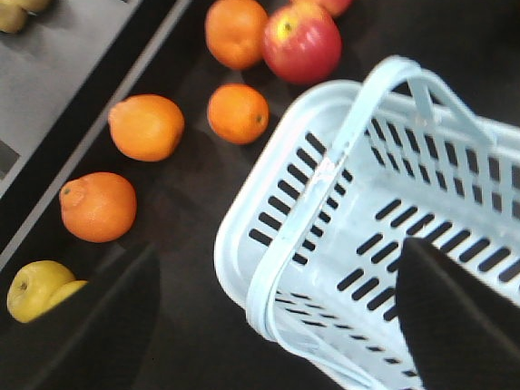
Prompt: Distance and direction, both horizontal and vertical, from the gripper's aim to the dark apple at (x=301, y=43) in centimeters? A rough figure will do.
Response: In the plane normal to the approach direction, the tool must move to align with the dark apple at (x=301, y=43) by 3 cm to the right and 1 cm up.

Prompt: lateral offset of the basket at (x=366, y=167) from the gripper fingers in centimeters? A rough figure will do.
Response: The left-right offset of the basket at (x=366, y=167) with respect to the end effector is 9 cm to the right.

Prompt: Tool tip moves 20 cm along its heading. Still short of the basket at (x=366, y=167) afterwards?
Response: Yes.

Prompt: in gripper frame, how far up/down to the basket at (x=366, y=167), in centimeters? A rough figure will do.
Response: In the tool frame, the vertical correction needed to align with the basket at (x=366, y=167) is 11 cm down.

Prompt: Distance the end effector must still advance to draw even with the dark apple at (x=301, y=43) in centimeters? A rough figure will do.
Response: Looking down the gripper's axis, the fingertips are behind the dark apple at (x=301, y=43) by 41 cm.

